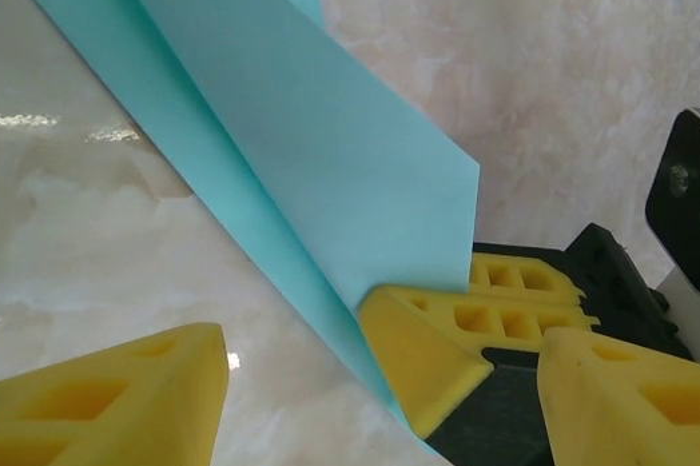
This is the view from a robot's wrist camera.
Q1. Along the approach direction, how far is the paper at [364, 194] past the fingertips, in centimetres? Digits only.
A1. 4.7

